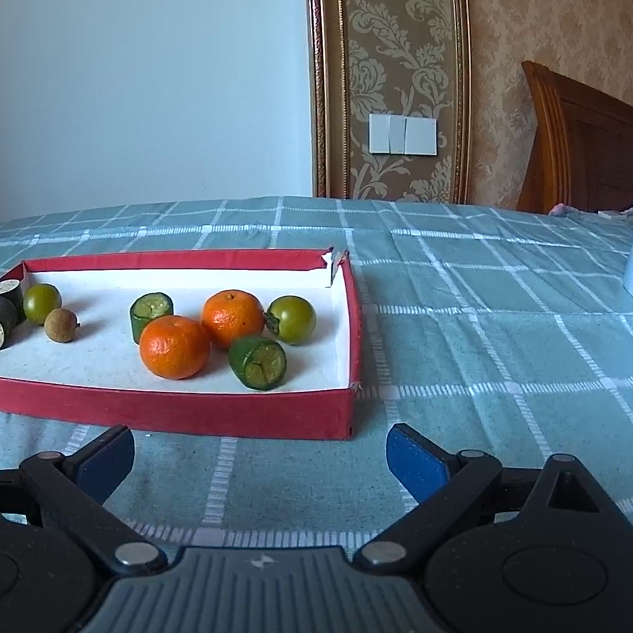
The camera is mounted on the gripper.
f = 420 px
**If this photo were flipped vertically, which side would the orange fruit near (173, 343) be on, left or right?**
left

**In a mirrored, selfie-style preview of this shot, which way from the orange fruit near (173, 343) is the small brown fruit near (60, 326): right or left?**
right

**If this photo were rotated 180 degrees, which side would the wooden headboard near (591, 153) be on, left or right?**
left

